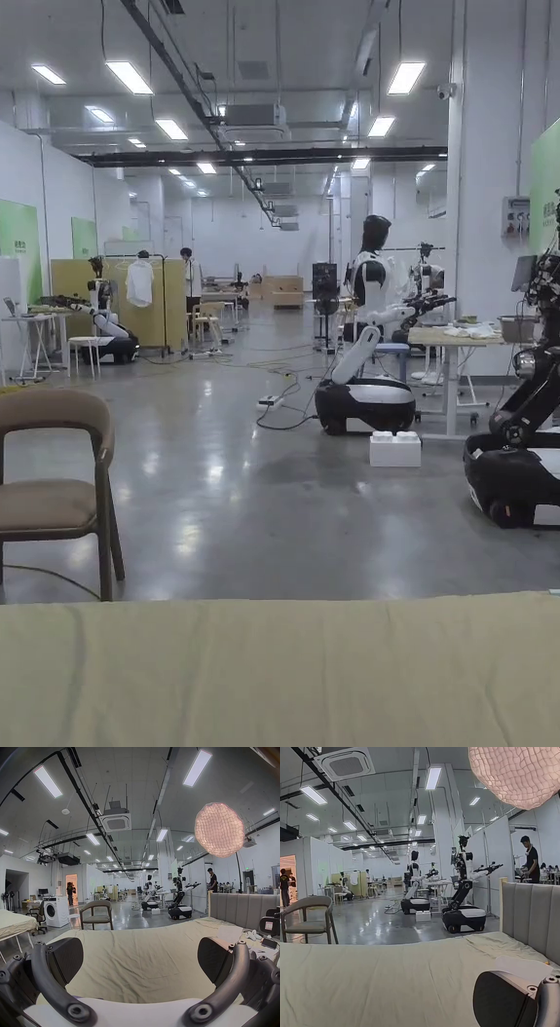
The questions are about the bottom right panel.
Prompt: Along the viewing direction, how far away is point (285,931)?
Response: 1.55 meters

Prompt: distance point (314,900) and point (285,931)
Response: 0.57 meters

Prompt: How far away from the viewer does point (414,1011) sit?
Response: 0.51 meters

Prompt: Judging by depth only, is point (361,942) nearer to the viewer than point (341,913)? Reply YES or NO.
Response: YES

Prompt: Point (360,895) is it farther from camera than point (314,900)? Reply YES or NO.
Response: YES

